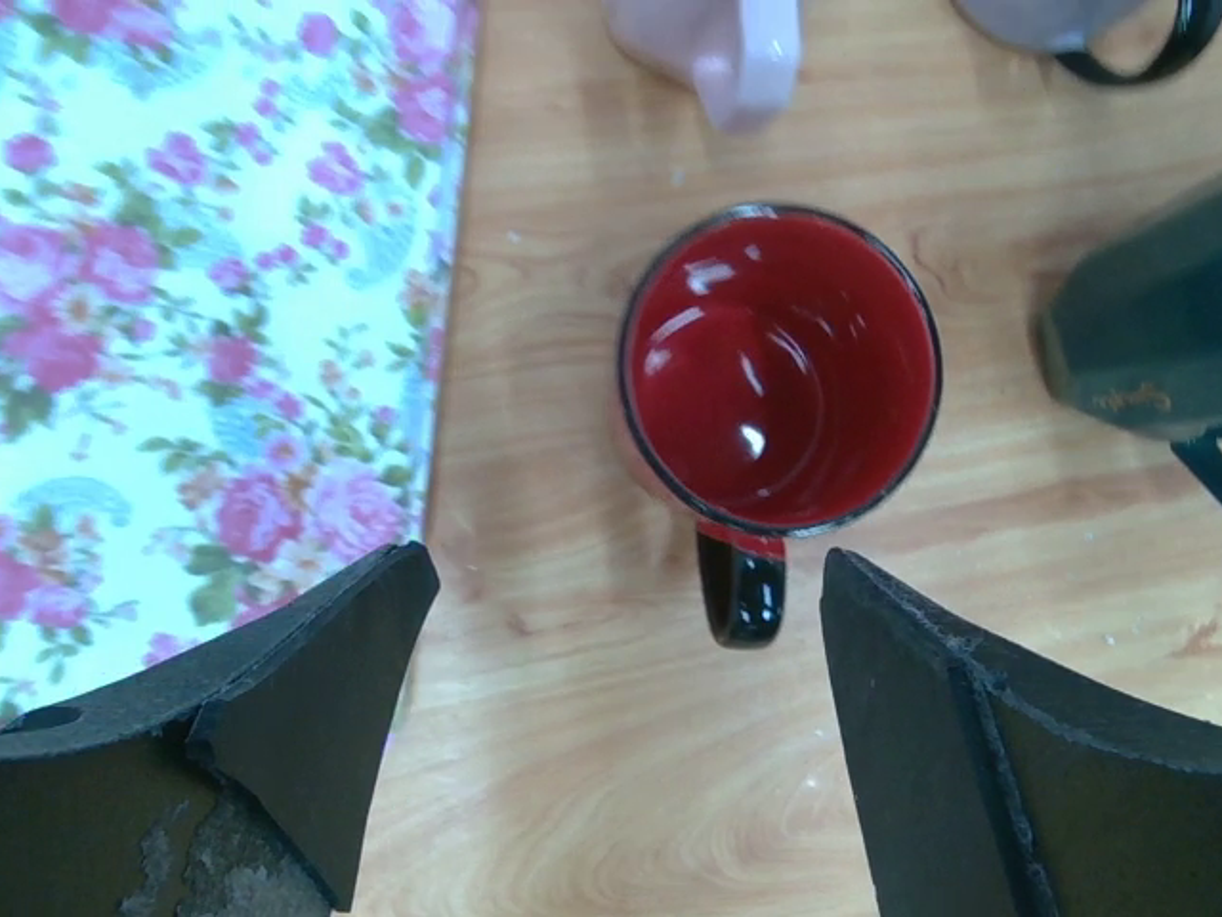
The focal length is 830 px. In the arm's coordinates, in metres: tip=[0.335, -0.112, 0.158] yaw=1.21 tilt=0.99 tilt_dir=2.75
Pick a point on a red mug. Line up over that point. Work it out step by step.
Red mug: at (779, 342)
Spot straight below the gripper: (590, 556)
Offset right in the picture ~ 0.066 m
Offset up in the picture ~ 0.077 m
Picture right, in the arm's axes = (cos(yaw), sin(yaw)) = (cos(1.21), sin(1.21)) = (0.353, 0.936)
Picture up, in the arm's axes = (-sin(yaw), cos(yaw)) = (-0.936, 0.353)
Move = offset right * picture right + offset up * picture up = 0.066 * (0.353, 0.936) + 0.077 * (-0.936, 0.353) = (-0.049, 0.089) m
Goal = tip + move = (0.335, -0.112) + (-0.049, 0.089) = (0.286, -0.023) m
Distance to move = sqrt((-0.049)**2 + 0.089**2) = 0.102 m
Lined up before the move (within 0.02 m)? 0.102 >= 0.02, so no
